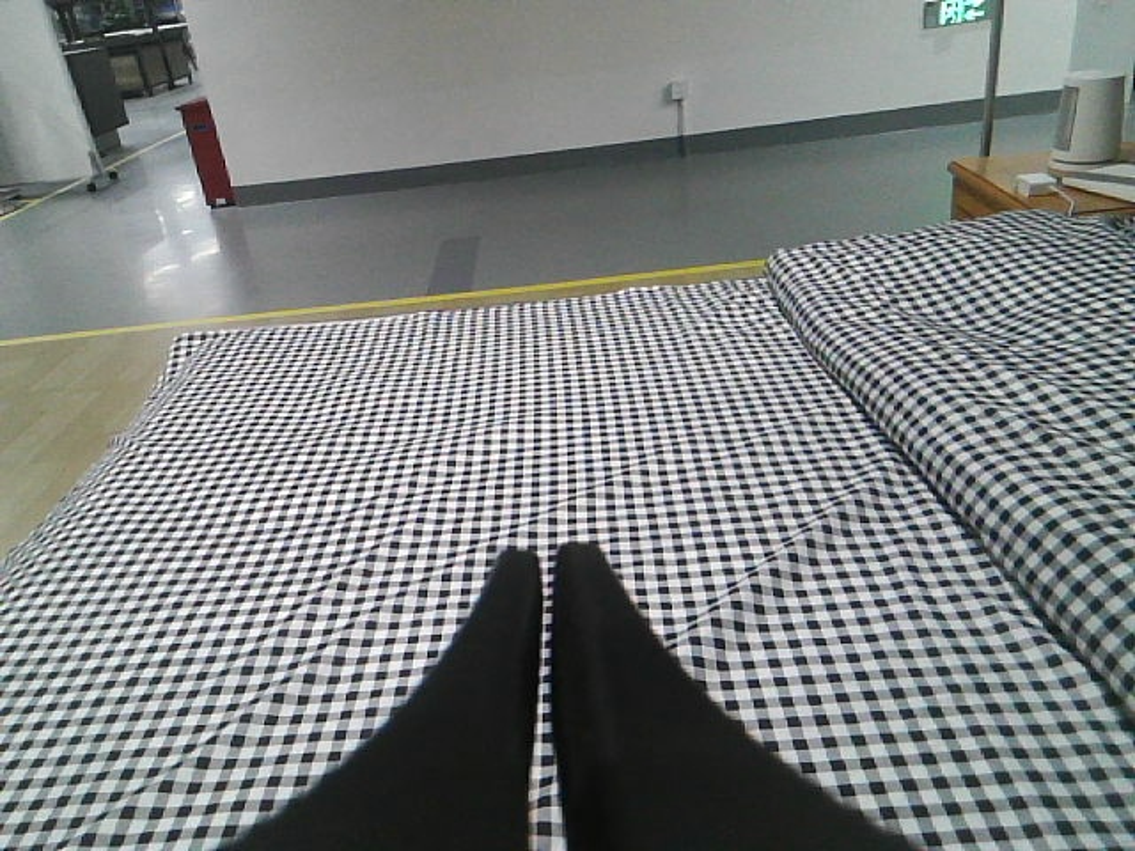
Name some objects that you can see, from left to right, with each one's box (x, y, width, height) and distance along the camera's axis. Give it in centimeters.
1. wooden cabinet: [949, 144, 186, 76], 185.7 cm
2. white cylindrical container: [1050, 69, 76, 101], 176.1 cm

